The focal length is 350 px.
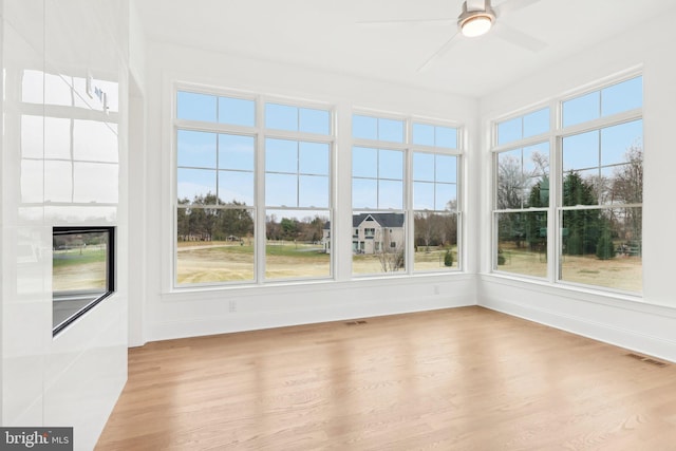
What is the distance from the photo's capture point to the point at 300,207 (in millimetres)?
4512

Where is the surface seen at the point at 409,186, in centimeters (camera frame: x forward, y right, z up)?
(508, 103, 56)

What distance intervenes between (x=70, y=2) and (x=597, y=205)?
4853mm

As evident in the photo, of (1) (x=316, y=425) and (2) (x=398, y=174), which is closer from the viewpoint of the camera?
(1) (x=316, y=425)

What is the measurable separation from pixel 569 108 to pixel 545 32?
3.71ft

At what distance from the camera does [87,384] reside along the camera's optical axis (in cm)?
181

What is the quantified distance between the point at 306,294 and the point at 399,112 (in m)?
2.81

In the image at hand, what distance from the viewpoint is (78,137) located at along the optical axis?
1688 mm

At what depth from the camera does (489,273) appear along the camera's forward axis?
5.31 m

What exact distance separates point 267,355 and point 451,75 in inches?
160

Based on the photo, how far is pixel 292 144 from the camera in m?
4.49

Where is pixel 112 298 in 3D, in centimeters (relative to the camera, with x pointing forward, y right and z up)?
(231, -148, -48)

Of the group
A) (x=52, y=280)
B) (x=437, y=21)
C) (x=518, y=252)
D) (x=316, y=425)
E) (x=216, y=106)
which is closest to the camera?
(x=52, y=280)

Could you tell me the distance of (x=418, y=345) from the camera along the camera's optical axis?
141 inches

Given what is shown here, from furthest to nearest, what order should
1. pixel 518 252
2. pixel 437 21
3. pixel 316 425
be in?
pixel 518 252, pixel 437 21, pixel 316 425

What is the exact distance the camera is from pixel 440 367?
10.0ft

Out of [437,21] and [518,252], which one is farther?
[518,252]

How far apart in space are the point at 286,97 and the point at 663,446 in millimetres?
4434

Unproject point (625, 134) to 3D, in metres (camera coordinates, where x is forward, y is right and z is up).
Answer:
(3.72, 3.04, 0.96)

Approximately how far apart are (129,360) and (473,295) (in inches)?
180

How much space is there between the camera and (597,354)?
338 cm

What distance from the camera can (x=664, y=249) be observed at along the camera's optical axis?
10.8ft

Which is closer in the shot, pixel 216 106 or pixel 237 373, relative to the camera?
pixel 237 373
